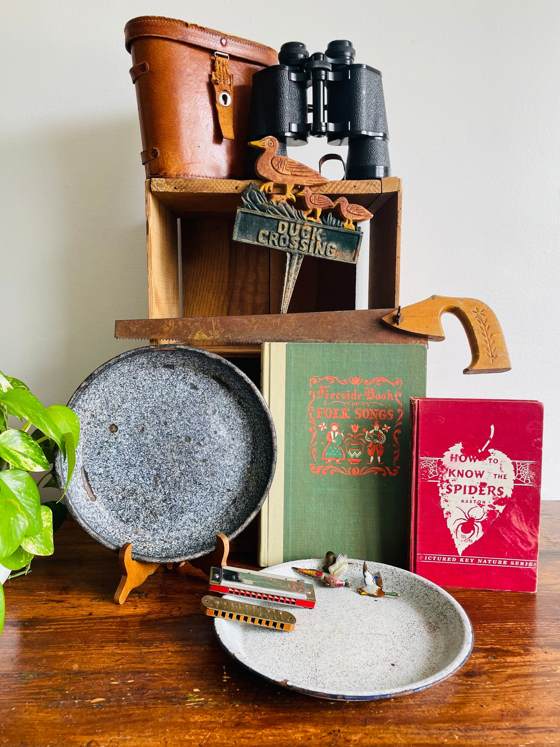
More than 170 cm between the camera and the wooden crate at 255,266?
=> No
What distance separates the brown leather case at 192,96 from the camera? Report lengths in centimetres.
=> ~80.6 cm
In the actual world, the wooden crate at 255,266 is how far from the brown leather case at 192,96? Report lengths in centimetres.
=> ~27.1 cm
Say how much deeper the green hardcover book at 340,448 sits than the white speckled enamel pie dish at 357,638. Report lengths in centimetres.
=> ~13.8 cm
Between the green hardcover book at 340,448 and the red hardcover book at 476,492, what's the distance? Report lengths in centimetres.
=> ~16.6 cm
